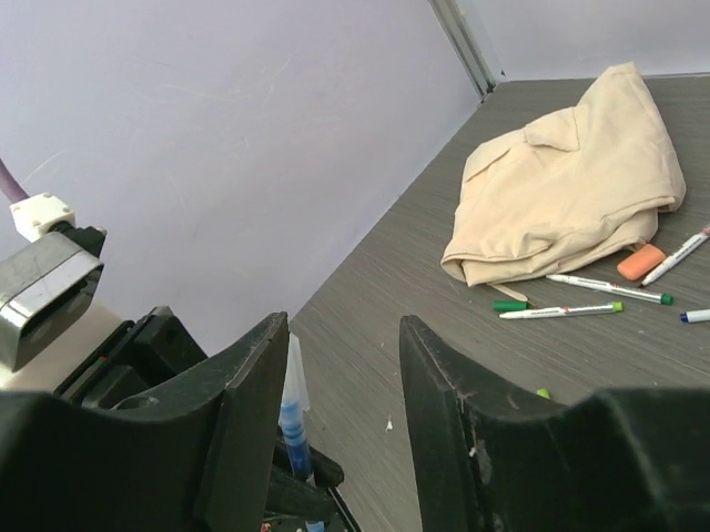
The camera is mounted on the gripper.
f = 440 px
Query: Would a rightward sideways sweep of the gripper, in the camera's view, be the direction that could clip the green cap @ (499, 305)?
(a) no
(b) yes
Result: (b) yes
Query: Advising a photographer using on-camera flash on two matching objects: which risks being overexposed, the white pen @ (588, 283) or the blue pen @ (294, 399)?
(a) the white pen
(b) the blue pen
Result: (b) the blue pen
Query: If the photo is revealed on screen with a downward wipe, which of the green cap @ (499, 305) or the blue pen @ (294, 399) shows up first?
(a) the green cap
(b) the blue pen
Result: (a) the green cap
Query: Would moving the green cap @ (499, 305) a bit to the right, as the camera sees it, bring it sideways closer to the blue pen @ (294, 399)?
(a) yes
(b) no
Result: (b) no
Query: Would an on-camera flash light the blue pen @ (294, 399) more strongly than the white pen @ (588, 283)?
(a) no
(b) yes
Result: (b) yes
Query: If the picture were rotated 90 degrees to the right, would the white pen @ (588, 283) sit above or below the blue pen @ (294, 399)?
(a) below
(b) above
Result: (a) below
